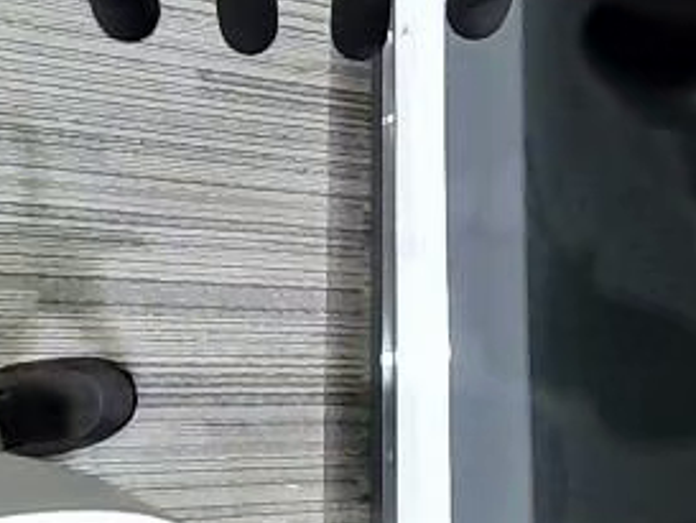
Where along the depth axis is the spot at column 485, row 457, counting from the camera? Report lengths in centimetres. Number only.
Answer:
55.1
Depth of the spot at column 551, row 368 from the viewer? Report lengths in centimetres. Number only.
Answer:
57.8
Order the spot at column 337, row 248 and the spot at column 488, row 422 by distance to the camera: which is closest?
Answer:
spot at column 488, row 422
